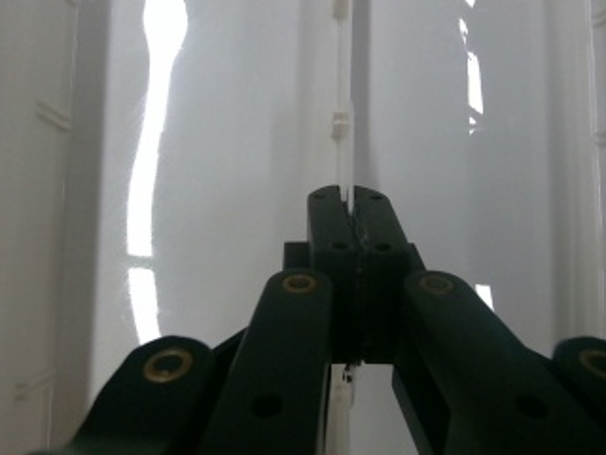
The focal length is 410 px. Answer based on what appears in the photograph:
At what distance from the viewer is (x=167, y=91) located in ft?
0.67

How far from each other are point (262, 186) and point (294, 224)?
0.96 inches

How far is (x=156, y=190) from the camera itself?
7.92 inches

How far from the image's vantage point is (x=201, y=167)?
0.663 ft

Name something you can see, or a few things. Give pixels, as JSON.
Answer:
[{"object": "thin white divider", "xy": [347, 114]}]

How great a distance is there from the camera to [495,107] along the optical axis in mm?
206

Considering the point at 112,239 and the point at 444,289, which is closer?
the point at 444,289

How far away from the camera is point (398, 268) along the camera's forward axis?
88 mm

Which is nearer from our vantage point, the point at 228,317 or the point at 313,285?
the point at 313,285

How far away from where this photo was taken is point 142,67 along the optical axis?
0.677 feet

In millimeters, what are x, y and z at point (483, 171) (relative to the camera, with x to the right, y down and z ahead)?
(91, -28, 202)

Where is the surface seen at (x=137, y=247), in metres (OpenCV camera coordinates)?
(-0.079, 0.009, 0.198)

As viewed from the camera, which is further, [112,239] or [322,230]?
[112,239]

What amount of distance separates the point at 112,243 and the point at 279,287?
0.15 m

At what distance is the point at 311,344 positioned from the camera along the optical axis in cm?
6.4

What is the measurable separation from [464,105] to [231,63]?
0.392 ft

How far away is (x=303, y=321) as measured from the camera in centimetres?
7.0

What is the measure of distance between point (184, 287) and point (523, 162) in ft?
0.58
